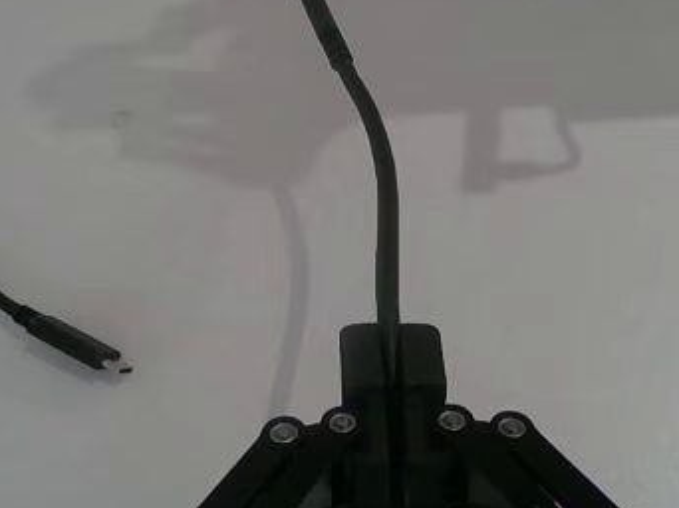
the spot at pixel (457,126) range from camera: 27.1 cm.
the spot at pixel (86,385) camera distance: 24.0 cm.
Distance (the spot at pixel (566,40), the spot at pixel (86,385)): 20.3 cm.
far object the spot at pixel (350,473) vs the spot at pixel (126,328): The spot at pixel (126,328).
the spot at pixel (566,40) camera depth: 28.2 cm.
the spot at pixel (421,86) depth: 28.1 cm.
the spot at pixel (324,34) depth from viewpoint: 30.1 cm.
